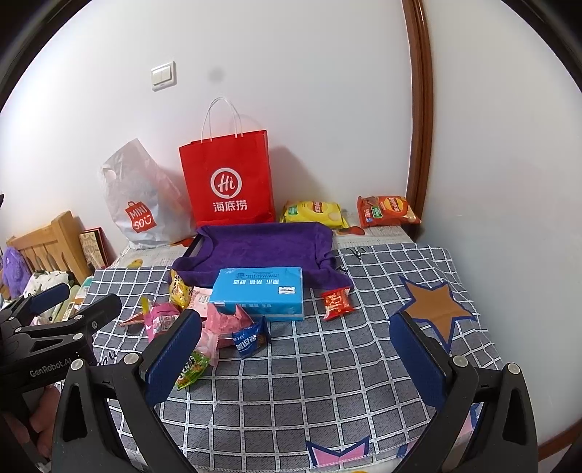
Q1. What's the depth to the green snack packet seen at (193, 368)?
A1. 25.9 cm

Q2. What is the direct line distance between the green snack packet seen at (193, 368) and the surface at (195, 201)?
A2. 44.7 cm

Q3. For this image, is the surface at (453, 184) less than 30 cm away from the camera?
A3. no

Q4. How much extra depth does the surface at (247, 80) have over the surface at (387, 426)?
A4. 29.8 cm

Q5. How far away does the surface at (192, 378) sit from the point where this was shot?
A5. 25.5 cm

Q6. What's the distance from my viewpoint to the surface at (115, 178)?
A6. 41.9 cm

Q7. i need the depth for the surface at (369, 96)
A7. 53.9 cm

